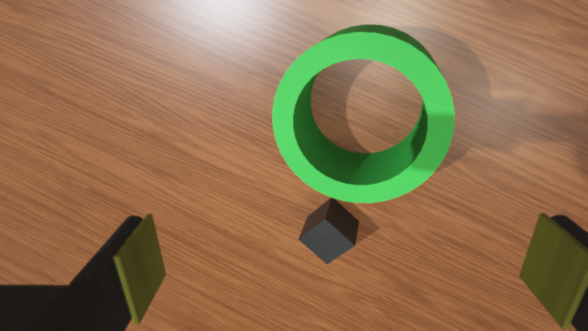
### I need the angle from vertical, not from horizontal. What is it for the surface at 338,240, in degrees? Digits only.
90

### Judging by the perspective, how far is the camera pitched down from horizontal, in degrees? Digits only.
59

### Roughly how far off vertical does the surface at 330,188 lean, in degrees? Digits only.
90

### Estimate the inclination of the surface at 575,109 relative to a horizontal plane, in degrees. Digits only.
0

